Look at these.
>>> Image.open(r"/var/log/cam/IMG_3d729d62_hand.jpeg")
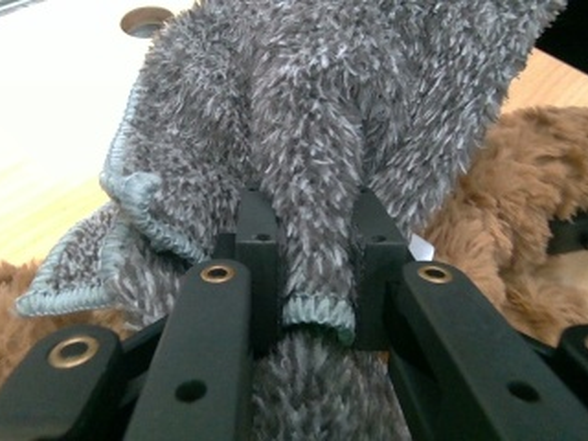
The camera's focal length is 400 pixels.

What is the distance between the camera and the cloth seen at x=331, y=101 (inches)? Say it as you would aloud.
four inches
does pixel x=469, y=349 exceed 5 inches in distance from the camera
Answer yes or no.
no
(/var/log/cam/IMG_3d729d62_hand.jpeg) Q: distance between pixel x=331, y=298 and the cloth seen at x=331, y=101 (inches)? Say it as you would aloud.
two inches
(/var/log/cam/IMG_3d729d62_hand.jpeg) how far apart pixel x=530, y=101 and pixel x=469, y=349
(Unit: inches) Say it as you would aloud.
fourteen inches
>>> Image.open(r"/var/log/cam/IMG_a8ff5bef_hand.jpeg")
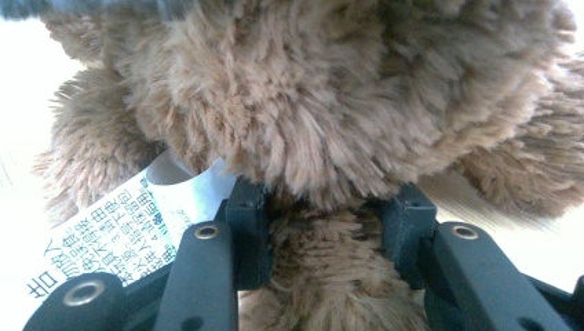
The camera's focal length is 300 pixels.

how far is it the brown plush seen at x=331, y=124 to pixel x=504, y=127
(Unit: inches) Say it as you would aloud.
two inches
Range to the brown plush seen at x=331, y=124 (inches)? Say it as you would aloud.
three inches
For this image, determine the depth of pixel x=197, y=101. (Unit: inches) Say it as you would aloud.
three inches
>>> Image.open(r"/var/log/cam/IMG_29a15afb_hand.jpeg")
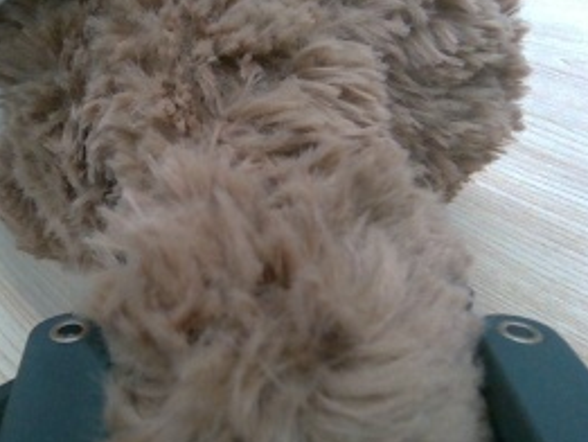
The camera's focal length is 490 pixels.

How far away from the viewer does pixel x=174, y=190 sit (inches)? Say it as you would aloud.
three inches
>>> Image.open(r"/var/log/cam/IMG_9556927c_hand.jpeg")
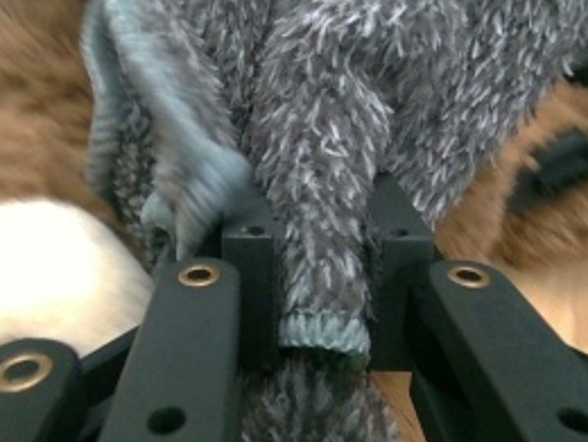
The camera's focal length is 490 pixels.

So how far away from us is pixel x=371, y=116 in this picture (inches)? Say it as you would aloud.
four inches
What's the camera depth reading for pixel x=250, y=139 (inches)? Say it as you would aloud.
four inches
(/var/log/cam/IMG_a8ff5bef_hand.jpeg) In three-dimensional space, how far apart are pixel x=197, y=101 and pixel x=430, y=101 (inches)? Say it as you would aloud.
two inches
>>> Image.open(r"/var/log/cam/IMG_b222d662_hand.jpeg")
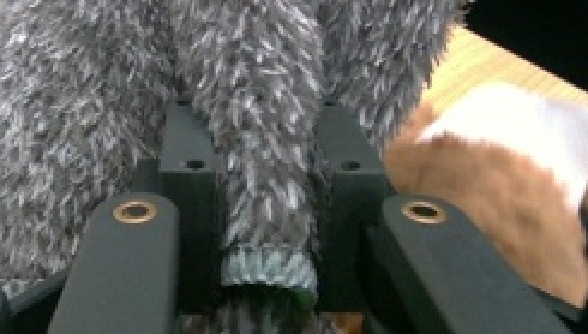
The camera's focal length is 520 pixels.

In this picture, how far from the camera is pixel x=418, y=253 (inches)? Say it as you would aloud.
three inches
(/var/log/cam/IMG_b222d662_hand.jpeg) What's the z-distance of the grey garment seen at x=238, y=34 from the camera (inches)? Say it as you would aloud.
four inches
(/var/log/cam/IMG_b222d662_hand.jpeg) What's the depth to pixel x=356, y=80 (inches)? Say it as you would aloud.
four inches
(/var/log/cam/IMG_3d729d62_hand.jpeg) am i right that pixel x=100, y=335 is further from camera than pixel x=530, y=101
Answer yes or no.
no
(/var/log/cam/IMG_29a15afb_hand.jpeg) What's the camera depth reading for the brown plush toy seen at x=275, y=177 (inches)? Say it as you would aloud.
three inches
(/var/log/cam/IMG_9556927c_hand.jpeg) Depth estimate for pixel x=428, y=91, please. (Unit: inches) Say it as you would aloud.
four inches
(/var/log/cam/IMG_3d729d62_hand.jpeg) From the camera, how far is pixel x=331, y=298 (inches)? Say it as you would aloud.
three inches
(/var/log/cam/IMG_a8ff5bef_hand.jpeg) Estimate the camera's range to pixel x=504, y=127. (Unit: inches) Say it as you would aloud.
three inches
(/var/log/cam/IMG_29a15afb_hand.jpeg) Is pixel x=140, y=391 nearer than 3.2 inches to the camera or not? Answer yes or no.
yes
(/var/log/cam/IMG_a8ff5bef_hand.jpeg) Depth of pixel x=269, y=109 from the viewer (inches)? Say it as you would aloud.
three inches
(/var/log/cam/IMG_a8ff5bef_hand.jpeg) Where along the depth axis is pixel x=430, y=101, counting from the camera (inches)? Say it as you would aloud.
three inches
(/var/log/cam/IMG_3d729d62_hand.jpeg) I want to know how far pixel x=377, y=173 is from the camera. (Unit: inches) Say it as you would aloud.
five inches
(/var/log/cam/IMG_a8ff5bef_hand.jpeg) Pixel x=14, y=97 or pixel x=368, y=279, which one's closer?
pixel x=368, y=279
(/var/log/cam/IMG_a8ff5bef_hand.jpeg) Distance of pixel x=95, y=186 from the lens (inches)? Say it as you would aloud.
five inches
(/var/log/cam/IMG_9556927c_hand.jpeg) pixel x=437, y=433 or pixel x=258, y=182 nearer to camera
pixel x=437, y=433
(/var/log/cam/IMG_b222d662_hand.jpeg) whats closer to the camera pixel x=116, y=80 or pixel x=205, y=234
pixel x=205, y=234
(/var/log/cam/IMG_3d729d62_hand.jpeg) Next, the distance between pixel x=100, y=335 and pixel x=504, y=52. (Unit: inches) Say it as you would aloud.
five inches
